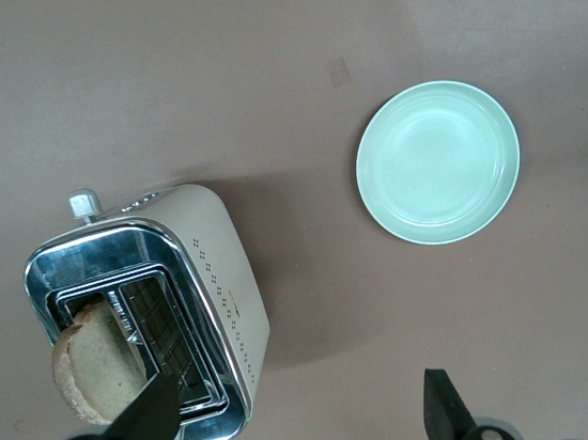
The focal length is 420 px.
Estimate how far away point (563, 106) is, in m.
0.509
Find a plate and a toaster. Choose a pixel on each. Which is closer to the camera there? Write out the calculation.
Plate: pixel (437, 162), depth ~ 51.6 cm
Toaster: pixel (164, 256), depth ~ 35.5 cm
Compare the depths: 35.5 < 51.6
Closer to the camera: toaster
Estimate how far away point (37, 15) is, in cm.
46.3
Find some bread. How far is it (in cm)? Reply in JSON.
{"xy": [99, 378], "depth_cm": 36.0}
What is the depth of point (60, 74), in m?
0.481
